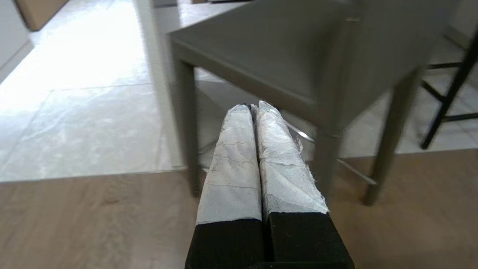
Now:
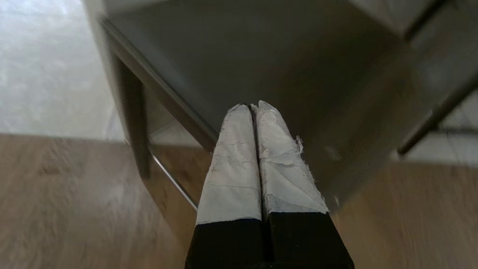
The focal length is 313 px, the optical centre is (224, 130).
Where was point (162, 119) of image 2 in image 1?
[201, 149]
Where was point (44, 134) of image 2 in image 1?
[102, 173]
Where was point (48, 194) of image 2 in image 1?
[112, 220]
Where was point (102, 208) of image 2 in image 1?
[161, 225]
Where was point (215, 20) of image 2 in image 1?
[246, 26]
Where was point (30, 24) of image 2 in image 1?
[80, 95]
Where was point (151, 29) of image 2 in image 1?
[203, 37]
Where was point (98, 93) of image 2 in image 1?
[143, 137]
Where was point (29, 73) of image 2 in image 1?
[84, 130]
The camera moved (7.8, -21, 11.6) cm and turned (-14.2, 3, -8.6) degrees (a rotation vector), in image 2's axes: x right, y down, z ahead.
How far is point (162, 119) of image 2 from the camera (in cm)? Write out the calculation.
Same point in image 1: (201, 149)
Lens distortion: small
Corrected for the turn = (201, 149) rotated by (14.2, -3, 8.6) degrees = (187, 66)
Shift in y = 66 - 119 = -53 px
Pixels from centre = 66 - 130 = -64 px
Depth = (focal length · move down - pixels from centre · move ahead) / shift = (313 · (-21) - (-64) · 11.6) / (-53) = (-6573 - (-742.4)) / (-53) = -5830.6 / (-53) = 110.0 cm
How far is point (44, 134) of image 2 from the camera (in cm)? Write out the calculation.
Same point in image 1: (102, 173)
Lens distortion: small
Corrected for the turn = (102, 173) rotated by (14.2, -3, 8.6) degrees = (83, 75)
Shift in y = 75 - 134 = -59 px
Pixels from centre = 75 - 130 = -55 px
Depth = (focal length · move down - pixels from centre · move ahead) / shift = (313 · (-21) - (-55) · 11.6) / (-59) = (-6573 - (-638)) / (-59) = -5935 / (-59) = 100.6 cm
